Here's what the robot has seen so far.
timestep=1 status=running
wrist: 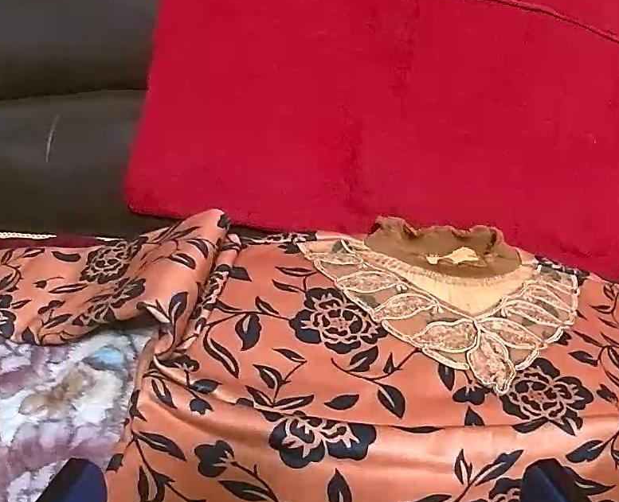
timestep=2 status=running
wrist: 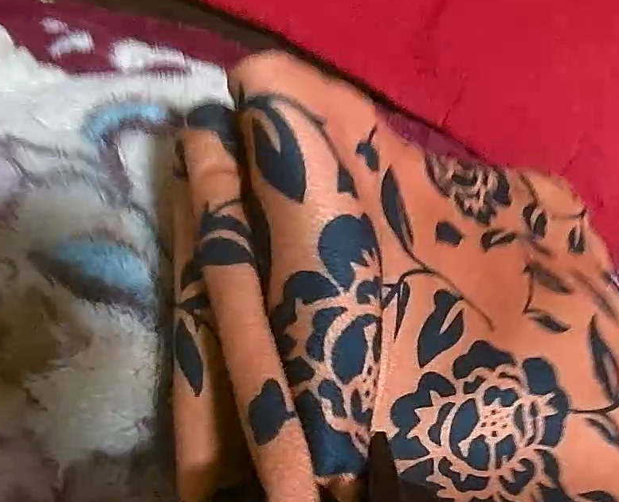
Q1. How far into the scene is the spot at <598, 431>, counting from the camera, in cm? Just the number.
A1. 16.1

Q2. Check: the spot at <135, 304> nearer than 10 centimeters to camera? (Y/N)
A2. N

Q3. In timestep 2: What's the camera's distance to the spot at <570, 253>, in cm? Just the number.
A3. 22.0

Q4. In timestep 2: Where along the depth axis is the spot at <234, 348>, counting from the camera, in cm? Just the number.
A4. 10.6

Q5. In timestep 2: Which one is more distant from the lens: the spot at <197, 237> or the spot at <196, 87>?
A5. spot at <196, 87>

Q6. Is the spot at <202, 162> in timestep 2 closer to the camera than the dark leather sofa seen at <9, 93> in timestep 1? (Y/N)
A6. Y

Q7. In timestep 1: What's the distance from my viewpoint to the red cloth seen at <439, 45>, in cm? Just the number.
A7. 50.2

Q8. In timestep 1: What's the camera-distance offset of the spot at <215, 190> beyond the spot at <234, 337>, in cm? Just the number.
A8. 15.4

